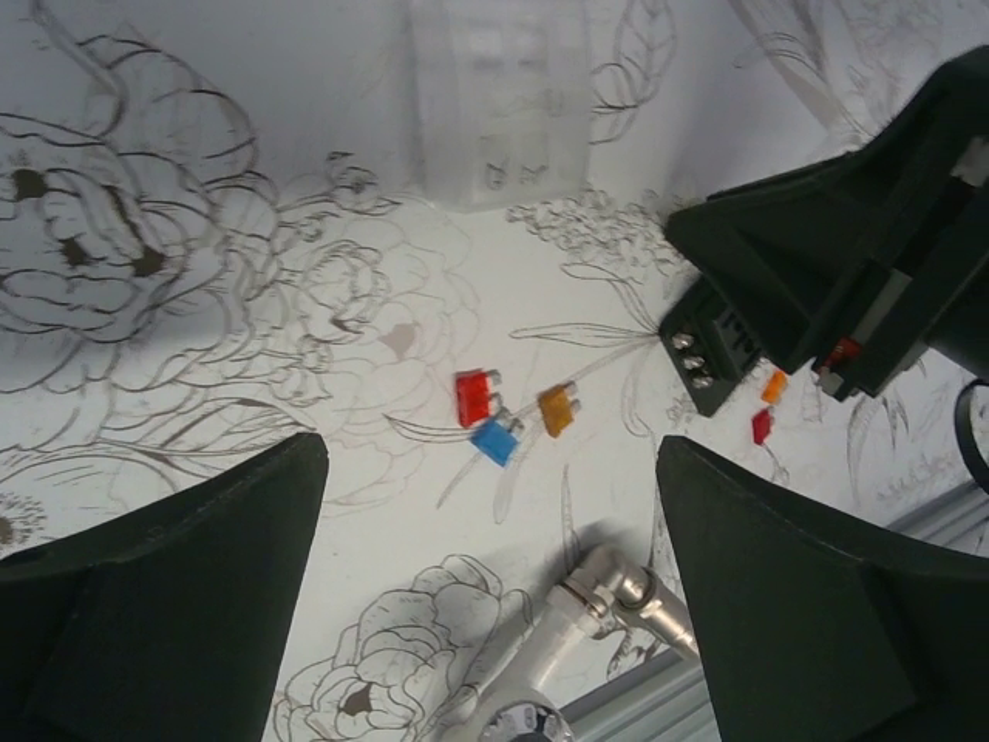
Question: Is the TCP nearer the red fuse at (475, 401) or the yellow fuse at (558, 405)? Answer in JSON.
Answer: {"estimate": "red fuse"}

